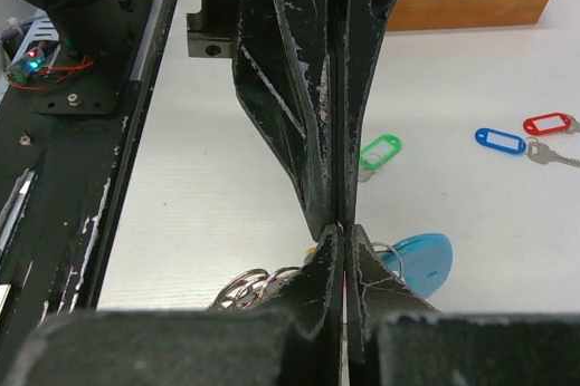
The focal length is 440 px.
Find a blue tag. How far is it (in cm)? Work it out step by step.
Position in the image: (500, 141)
Edge pixels: (476, 134), (525, 147)
Apparent size = sqrt((525 - 476)**2 + (147 - 134)**2) = 51 px
True size ~ 4.8 cm
Depth = focal length * true size / apparent size = 440 * 4.8 / 51 = 41.4 cm
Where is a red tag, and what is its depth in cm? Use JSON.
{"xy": [548, 122], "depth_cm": 43.0}
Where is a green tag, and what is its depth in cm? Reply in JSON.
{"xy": [377, 151], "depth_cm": 39.6}
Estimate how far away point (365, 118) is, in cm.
41.9
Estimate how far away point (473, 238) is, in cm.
35.6
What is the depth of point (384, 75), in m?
0.45
